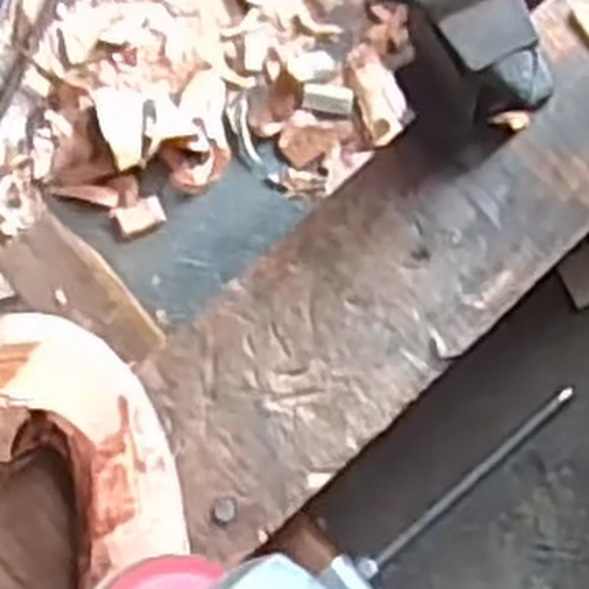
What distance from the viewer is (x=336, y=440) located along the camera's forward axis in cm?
43.6

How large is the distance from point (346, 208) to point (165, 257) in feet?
0.465

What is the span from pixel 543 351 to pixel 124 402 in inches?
8.60

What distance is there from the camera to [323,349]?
1.448 ft

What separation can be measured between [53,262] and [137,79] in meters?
0.134

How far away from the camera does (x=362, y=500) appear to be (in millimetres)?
534

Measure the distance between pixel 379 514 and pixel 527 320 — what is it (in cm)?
11.0

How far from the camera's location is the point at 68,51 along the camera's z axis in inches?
22.63

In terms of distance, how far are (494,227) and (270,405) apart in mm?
107

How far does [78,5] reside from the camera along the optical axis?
57.8cm

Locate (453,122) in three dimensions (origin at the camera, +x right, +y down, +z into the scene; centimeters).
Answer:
(6.2, -6.7, 45.0)

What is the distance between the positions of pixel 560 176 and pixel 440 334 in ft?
0.252

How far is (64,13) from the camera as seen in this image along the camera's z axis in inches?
22.68

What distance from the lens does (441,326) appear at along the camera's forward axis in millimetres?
440

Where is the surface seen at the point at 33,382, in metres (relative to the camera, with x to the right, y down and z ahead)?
(-0.090, 0.030, 0.416)

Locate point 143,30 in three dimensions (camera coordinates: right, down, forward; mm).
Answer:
(-75, -132, 578)

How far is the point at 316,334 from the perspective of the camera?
0.442 m

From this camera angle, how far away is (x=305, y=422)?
437 mm
